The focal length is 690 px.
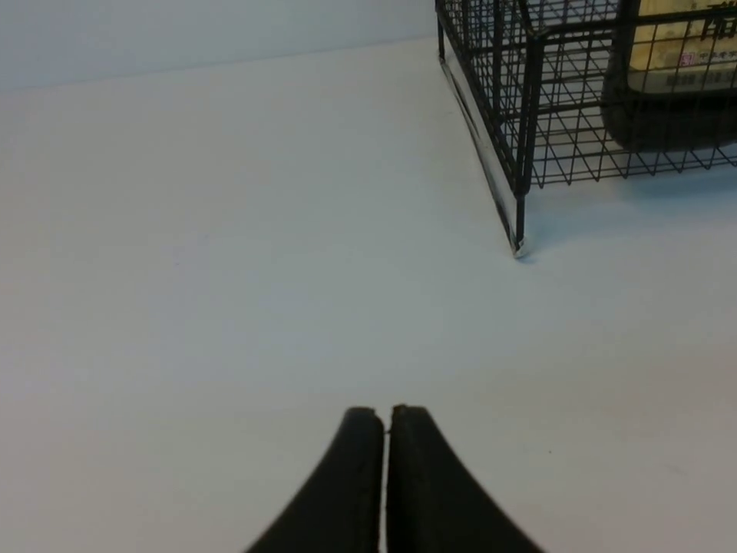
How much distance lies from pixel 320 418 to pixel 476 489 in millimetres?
210

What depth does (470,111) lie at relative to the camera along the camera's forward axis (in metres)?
0.471

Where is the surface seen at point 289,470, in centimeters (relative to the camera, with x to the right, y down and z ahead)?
(-3.1, 7.7, 27.3)

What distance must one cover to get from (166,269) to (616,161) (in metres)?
0.265

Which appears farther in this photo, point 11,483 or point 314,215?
point 314,215

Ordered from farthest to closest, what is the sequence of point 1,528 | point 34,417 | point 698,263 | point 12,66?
point 12,66
point 698,263
point 34,417
point 1,528

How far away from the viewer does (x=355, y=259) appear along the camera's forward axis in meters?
0.369

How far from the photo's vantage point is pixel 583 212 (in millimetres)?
385

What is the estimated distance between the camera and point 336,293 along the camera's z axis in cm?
34.9

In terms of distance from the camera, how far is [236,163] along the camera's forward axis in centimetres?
44.8

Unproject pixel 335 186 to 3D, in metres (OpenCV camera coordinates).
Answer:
(-0.020, -0.055, 0.421)

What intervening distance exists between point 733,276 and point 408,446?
0.977ft

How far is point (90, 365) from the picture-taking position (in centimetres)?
32.3

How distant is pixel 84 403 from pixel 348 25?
1.205 ft

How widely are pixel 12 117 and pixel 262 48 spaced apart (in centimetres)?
19.3

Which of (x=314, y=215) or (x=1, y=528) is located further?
(x=314, y=215)

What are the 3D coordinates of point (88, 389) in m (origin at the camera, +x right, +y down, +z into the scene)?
(-0.126, 0.051, 0.312)

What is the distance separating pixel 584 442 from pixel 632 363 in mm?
49

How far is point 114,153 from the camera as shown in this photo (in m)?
0.466

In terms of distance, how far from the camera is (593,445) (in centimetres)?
27.3

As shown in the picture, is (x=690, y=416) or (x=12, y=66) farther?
(x=12, y=66)

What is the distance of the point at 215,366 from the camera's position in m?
0.317

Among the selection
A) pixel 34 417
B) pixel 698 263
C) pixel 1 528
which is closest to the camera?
pixel 1 528
